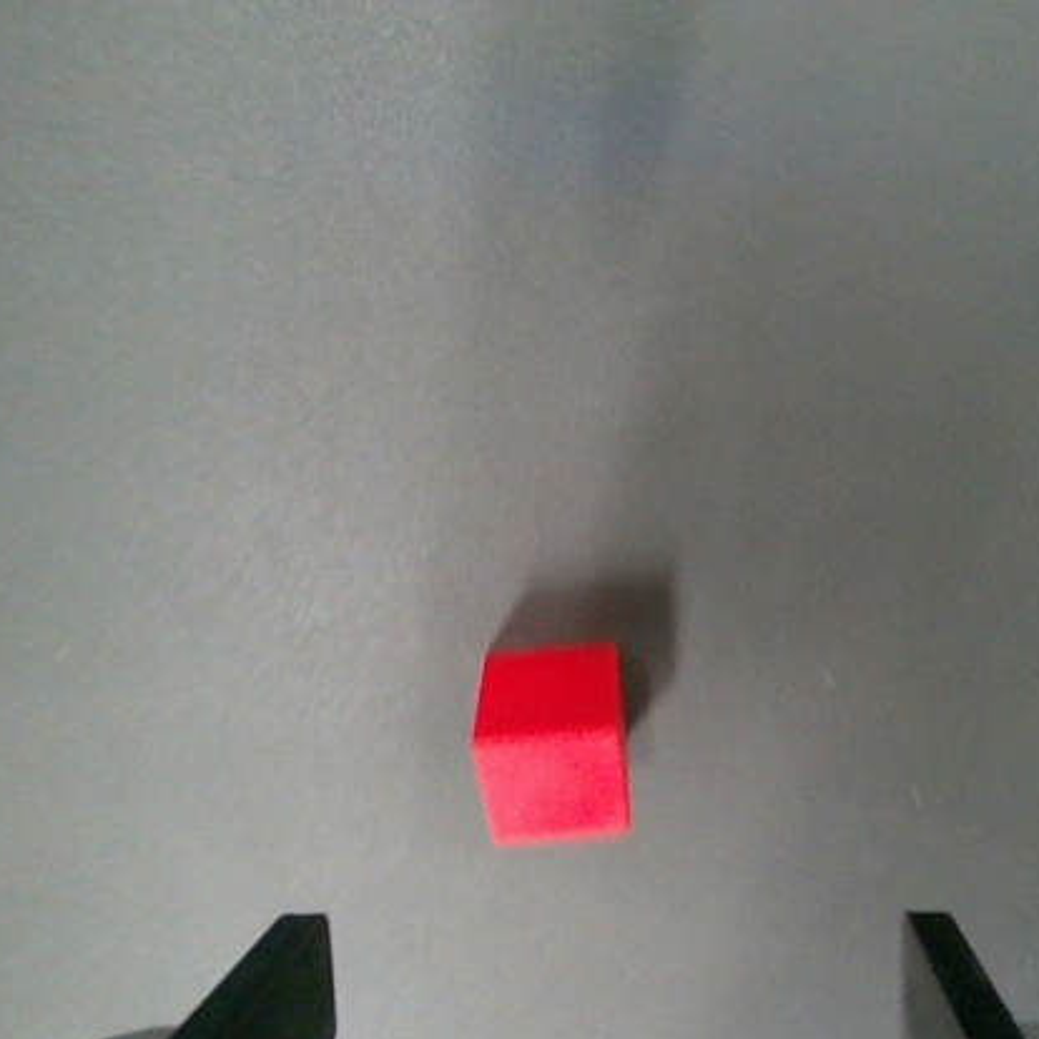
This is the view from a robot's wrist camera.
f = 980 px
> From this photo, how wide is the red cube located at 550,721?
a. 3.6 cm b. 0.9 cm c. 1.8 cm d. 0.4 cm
a
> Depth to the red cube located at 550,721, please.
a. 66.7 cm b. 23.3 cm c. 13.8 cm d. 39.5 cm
b
